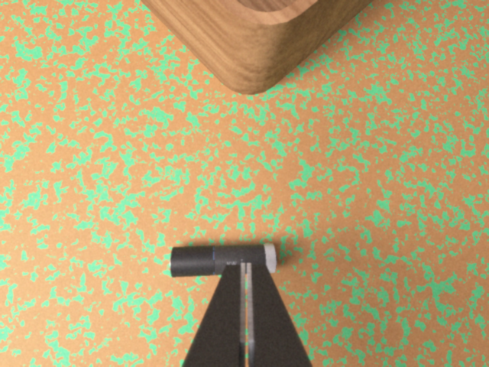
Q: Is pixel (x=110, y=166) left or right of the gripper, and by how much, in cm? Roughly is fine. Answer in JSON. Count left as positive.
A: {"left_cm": 7}
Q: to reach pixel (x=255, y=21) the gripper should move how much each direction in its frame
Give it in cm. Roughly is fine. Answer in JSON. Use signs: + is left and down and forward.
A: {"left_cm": 0, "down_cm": -9, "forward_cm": 3}
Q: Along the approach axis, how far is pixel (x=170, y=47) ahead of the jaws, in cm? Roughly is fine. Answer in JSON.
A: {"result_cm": 9}
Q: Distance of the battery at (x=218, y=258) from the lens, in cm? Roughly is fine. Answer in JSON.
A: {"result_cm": 13}
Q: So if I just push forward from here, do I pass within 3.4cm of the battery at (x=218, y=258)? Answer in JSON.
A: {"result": true}
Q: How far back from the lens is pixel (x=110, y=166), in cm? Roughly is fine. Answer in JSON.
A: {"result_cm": 14}
